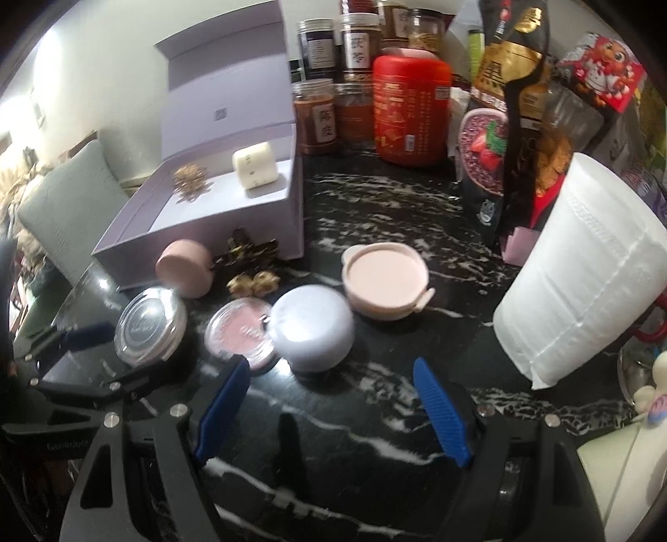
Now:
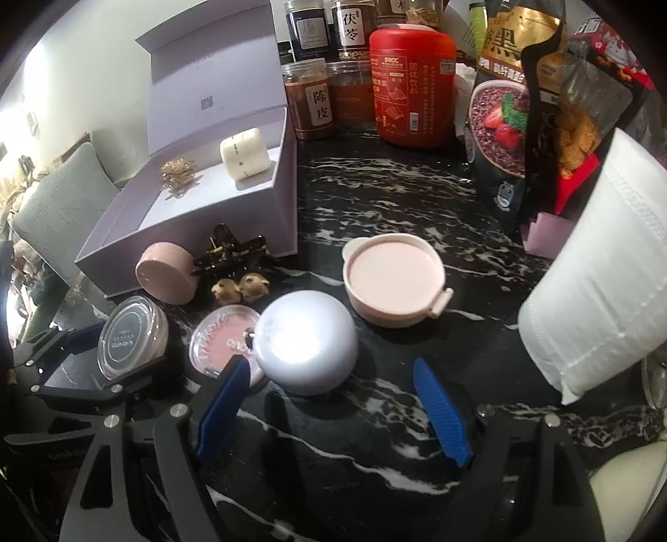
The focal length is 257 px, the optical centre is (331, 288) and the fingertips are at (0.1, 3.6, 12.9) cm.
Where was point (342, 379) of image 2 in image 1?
[340, 361]
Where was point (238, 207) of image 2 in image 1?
[252, 213]
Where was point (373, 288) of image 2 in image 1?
[368, 287]
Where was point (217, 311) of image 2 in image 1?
[231, 303]
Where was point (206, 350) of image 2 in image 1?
[221, 335]
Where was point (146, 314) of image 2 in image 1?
[166, 303]
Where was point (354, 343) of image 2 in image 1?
[351, 332]
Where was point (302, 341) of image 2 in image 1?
[309, 324]
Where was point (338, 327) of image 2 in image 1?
[338, 317]
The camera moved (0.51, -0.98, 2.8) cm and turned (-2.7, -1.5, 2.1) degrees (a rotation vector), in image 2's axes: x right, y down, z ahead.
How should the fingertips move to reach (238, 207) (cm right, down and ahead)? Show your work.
In image 1: (252, 213)
Lens distortion: too large to triangulate
Depth ≈ 14.9 cm
Right of the camera ≈ -5.9 cm
Down from the camera ≈ -5.2 cm
Offset = (right, down, depth) - fingertips = (-5.9, -5.2, 14.9) - (0.1, 3.6, 12.9) = (-6.0, -8.8, 2.0) cm
Between the fingers? no
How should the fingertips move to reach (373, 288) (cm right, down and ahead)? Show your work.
In image 1: (368, 287)
Lens distortion: small
Without the rotation = (368, 287) rotated by (2.7, 1.5, -2.1) degrees = (375, 273)
Shift in y = 273 - 288 = -15 px
Pixels from centre = 273 - 288 = -15 px
Depth = (focal length · move down - pixels from centre · move ahead) / shift = (257 · (-0.98) - (-15) · 2.8) / (-15) = (-251.86 - (-42)) / (-15) = -209.86 / (-15) = 14.0 cm
Right of the camera = (x - centre x) · depth / focal length = (373 - 331) · 14.0 / 257 = 2.3 cm
Down from the camera = (y - centre y) · depth / focal length = (288 - 288) · 14.0 / 257 = 0.0 cm
Offset = (right, down, depth) - fingertips = (2.3, 0.0, 14.0) - (0.1, 3.6, 12.9) = (2.2, -3.6, 1.1) cm
Between the fingers? no
